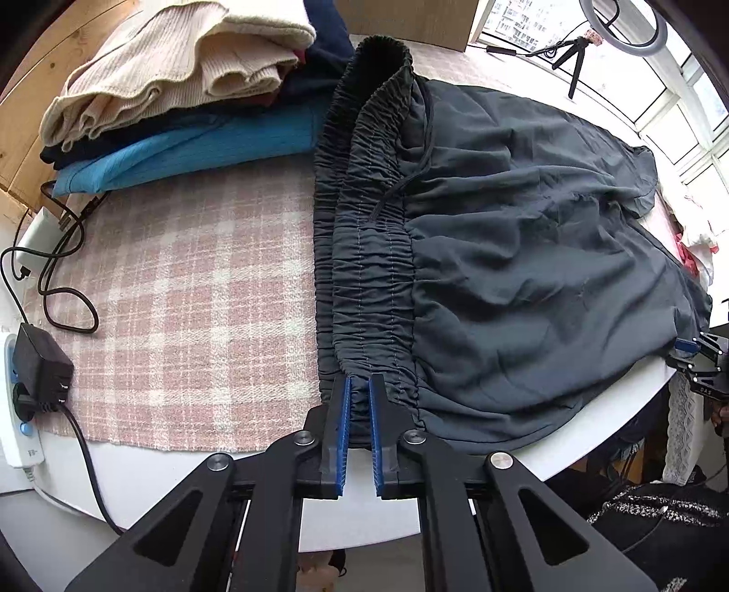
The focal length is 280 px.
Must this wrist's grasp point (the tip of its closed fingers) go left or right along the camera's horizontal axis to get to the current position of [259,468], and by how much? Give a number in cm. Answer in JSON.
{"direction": "left", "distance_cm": 2.8}

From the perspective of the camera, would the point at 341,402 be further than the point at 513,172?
No

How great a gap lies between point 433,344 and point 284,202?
10.6 centimetres

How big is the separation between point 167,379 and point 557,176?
0.906ft

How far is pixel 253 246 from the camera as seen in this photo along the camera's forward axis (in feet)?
0.429

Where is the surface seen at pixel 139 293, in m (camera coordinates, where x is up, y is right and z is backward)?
(0.009, -0.119, -0.117)

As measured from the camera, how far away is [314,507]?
101mm

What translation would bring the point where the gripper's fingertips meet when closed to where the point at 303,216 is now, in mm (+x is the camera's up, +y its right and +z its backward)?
(84, -29, -8)

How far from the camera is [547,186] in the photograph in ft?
0.492

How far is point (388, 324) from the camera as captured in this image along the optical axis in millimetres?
121

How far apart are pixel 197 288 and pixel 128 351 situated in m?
0.054

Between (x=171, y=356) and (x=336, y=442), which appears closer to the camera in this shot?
(x=336, y=442)

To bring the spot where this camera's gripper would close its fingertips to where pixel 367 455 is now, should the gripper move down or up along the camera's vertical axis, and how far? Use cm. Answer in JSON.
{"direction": "down", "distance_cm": 3.0}

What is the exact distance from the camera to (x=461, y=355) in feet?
0.389

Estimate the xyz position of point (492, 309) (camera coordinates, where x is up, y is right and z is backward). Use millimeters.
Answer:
(0, 65, -125)

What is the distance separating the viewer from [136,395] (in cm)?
10.2

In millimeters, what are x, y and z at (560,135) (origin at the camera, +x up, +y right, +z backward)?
(164, 190, -174)

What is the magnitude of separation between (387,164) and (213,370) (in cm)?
13.6

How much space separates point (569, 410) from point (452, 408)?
0.081 metres

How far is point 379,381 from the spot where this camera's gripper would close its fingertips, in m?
0.027

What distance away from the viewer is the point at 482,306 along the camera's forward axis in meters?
0.125

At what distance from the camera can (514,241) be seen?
0.135m

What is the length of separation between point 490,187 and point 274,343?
0.147 meters

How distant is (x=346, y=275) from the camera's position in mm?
122

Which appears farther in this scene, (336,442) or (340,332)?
(340,332)
